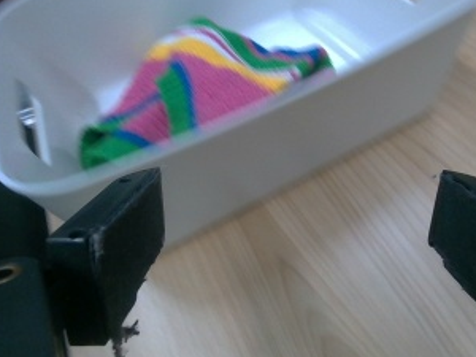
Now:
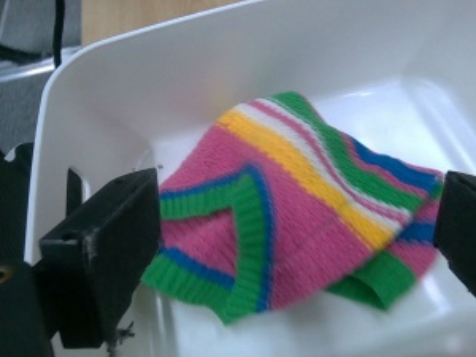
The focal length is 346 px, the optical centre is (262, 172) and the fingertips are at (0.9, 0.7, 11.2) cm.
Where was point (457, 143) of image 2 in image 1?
[341, 43]
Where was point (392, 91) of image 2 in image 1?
[287, 22]
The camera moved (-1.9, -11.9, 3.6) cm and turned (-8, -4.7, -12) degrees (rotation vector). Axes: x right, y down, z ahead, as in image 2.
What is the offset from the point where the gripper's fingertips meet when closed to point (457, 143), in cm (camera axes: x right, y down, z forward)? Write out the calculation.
Same point in image 1: (341, 43)
Lens distortion: small
Corrected for the turn = (341, 43) rotated by (8, 4.7, 12) degrees = (410, 5)
Shift in y = 5 − 143 = -138 px
Pixels from centre = 5 − 172 = -167 px
Depth = (focal length × move down − pixels from centre × move ahead) / shift = (346 × (-11.9) − (-167) × 3.6) / (-138) = (-4117.4 − (-601.2)) / (-138) = -3516.2 / (-138) = 25.5 cm
Right of the camera = (x − centre x) × depth / focal length = (457 − 262) × 25.5 / 346 = 14.4 cm
Down from the camera = (y − centre y) × depth / focal length = (143 − 172) × 25.5 / 346 = -2.1 cm
Offset = (right, down, depth) − fingertips = (14.4, -2.1, 25.5) − (0.9, 0.7, 11.2) = (13.5, -2.8, 14.3) cm
Would closing now pinch that exact spot? no
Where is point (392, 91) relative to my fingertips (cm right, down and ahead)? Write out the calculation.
Same point in image 1: (287, 22)
Lens distortion: small
Corrected for the turn = (287, 22) rotated by (8, 4.7, 12) degrees = (357, -29)
Shift in y = -29 − 91 = -120 px
Pixels from centre = -29 − 172 = -201 px
Depth = (focal length × move down − pixels from centre × move ahead) / shift = (346 × (-11.9) − (-201) × 3.6) / (-120) = (-4117.4 − (-723.6)) / (-120) = -3393.8 / (-120) = 28.3 cm
Right of the camera = (x − centre x) × depth / focal length = (392 − 262) × 28.3 / 346 = 10.6 cm
Down from the camera = (y − centre y) × depth / focal length = (91 − 172) × 28.3 / 346 = -6.6 cm
Offset = (right, down, depth) − fingertips = (10.6, -6.6, 28.3) − (0.9, 0.7, 11.2) = (9.7, -7.3, 17.1) cm
Would closing now pinch that exact spot? no
